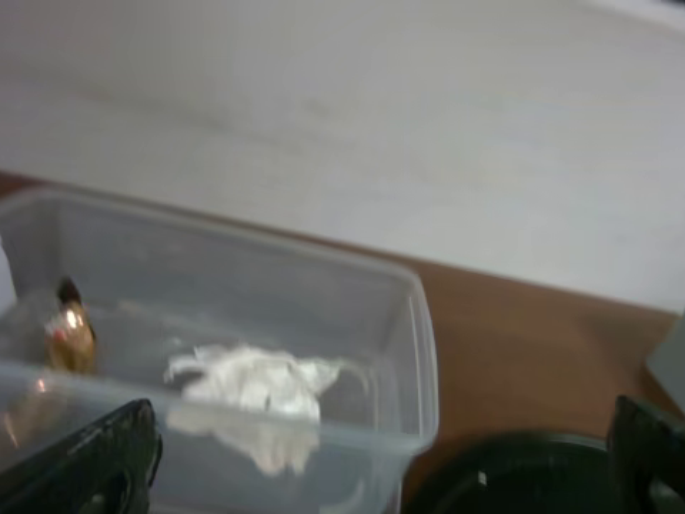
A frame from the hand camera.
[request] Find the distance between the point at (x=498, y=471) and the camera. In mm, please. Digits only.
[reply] 357
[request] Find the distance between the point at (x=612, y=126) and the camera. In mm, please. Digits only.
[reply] 553
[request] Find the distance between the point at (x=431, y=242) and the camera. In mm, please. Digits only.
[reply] 647
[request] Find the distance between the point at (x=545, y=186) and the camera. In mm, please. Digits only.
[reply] 597
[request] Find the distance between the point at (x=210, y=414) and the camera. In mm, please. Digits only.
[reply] 236
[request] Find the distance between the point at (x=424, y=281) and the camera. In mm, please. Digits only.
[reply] 607
